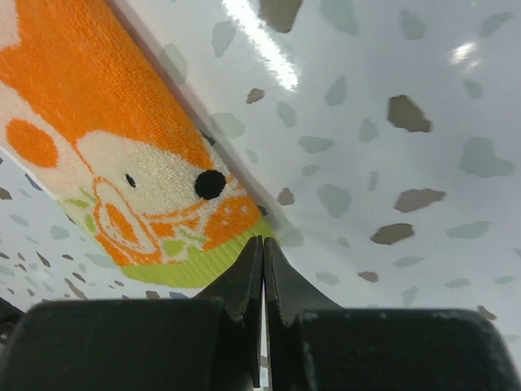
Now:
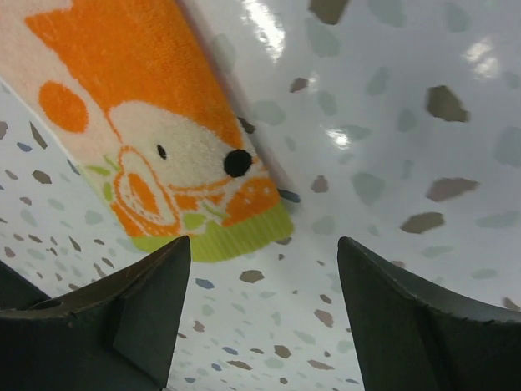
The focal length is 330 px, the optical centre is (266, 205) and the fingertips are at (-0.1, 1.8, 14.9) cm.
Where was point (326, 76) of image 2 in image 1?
[283, 86]
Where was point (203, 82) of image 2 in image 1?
[160, 105]
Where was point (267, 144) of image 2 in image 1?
[236, 158]
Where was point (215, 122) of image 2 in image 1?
[179, 145]
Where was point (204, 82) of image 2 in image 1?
[161, 105]
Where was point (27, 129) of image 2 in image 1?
out of view
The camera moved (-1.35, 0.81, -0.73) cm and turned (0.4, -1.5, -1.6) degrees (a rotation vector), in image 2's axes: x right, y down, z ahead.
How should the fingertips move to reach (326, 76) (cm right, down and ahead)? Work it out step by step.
Match in image 1: (283, 86)
Lens distortion: small
With the camera's turn undone = (283, 86) rotated by (-0.4, 1.5, 1.6) degrees = (295, 89)
Shift in x = 295 - 326 = -31 px
Pixels from centre = 295 - 266 = 29 px
Depth = (focal length × move right - pixels from centre × move ahead) / shift = (330 × (-1.35) - 29 × (-0.73)) / (-31) = (-445.5 - (-21.17)) / (-31) = -424.33 / (-31) = 13.7 cm
Right of the camera = (x - centre x) × depth / focal length = (326 - 266) × 13.7 / 330 = 2.5 cm
Down from the camera = (y - centre y) × depth / focal length = (76 - 205) × 13.7 / 330 = -5.4 cm
Offset = (right, down, depth) - fingertips = (2.5, -5.4, 13.7) - (-0.1, 1.8, 14.9) = (2.6, -7.2, -1.2) cm
Between the fingers? no
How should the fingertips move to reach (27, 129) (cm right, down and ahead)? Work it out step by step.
Match in image 1: out of view, so can't triangulate
Depth by eye ≈ 20.7 cm
Right of the camera ≈ -15.3 cm
Down from the camera ≈ -4.8 cm
Offset = (right, down, depth) - fingertips = (-15.3, -4.8, 20.7) - (-0.1, 1.8, 14.9) = (-15.2, -6.6, 5.8) cm
Between the fingers? no
